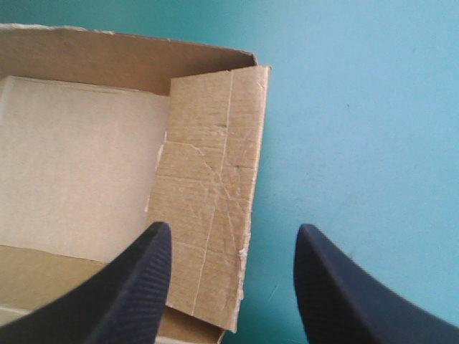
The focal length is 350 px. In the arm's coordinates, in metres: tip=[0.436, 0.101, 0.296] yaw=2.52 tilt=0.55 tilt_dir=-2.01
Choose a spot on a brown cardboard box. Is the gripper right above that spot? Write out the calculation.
Brown cardboard box: at (130, 132)
Where the gripper would land: (247, 235)
Gap right in the image ≈ -0.124 m
Gap up in the image ≈ 0.094 m
Image right, in the arm's axes = (cos(yaw), sin(yaw)) = (cos(2.52), sin(2.52)) = (-0.813, 0.582)
Image up, in the arm's axes = (-sin(yaw), cos(yaw)) = (-0.582, -0.813)
Move = gap right × image right + gap up × image up = -0.124 × (-0.813, 0.582) + 0.094 × (-0.582, -0.813) = (0.046, -0.149) m
Goal = tip + move = (0.436, 0.101) + (0.046, -0.149) = (0.482, -0.048) m
Length of the move = √(0.046² + (-0.149)²) = 0.156 m
Lined up (within 0.02 m)? 0.156 ≥ 0.02, so no
